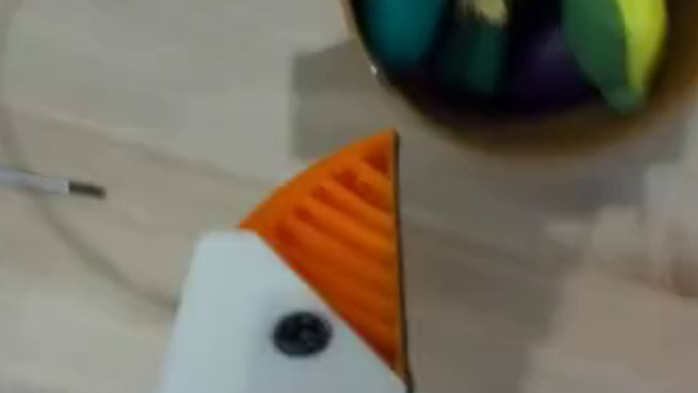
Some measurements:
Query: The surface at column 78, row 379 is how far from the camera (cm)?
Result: roughly 38.8 cm
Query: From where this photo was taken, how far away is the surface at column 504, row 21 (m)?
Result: roughly 0.301 m
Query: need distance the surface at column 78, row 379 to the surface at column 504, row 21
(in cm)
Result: roughly 26.7 cm
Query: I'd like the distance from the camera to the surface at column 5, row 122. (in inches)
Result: roughly 14.6 in
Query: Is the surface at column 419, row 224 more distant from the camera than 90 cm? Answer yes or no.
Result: no
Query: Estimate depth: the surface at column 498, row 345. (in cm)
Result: roughly 38.3 cm
